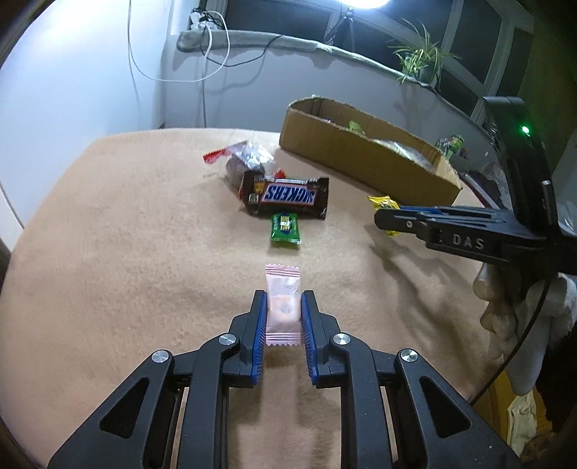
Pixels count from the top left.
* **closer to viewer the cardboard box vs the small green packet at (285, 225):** the small green packet
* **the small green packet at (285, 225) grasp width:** 23 mm
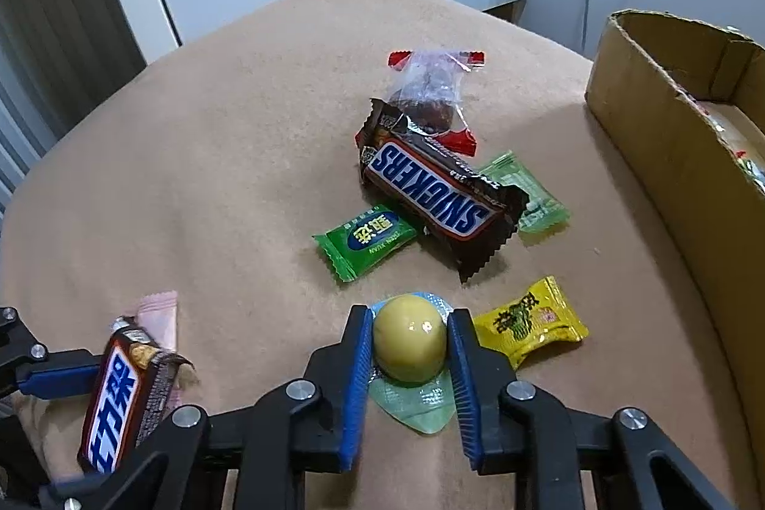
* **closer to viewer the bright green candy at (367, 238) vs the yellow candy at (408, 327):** the yellow candy
